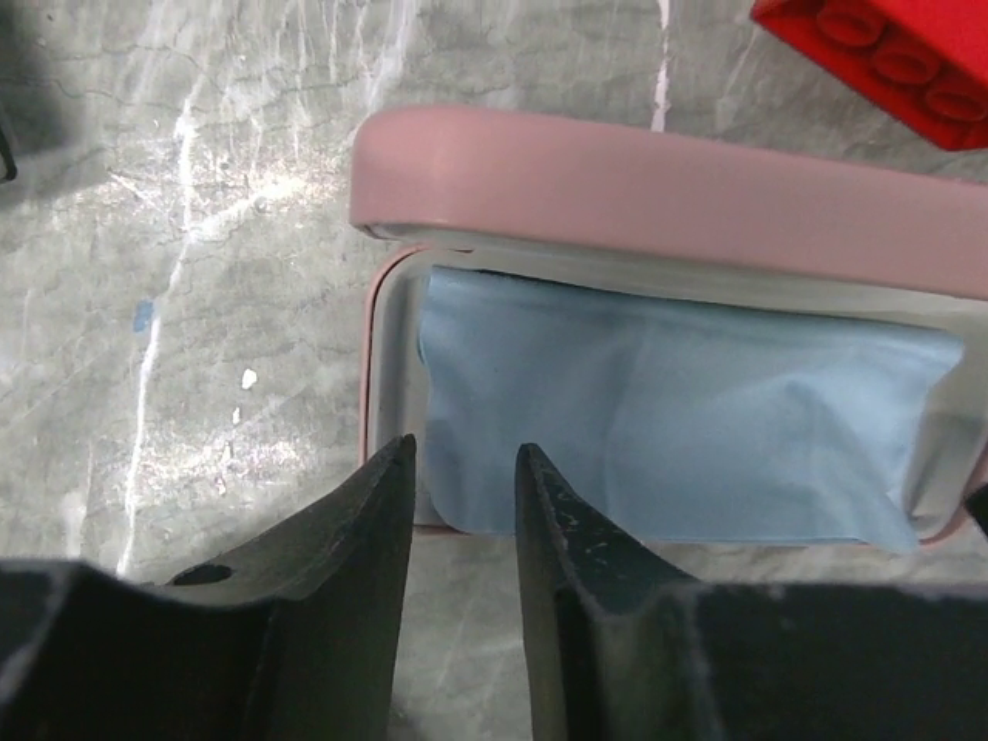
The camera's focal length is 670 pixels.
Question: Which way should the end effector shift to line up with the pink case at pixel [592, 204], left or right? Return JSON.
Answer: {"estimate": "right"}

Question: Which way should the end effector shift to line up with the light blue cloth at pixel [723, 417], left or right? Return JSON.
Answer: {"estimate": "right"}

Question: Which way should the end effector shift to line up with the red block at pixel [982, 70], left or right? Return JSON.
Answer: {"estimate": "right"}

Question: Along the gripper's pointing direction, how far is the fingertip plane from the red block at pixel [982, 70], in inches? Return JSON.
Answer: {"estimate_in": 1.9}

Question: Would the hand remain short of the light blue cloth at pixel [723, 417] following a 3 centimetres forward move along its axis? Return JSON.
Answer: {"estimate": false}

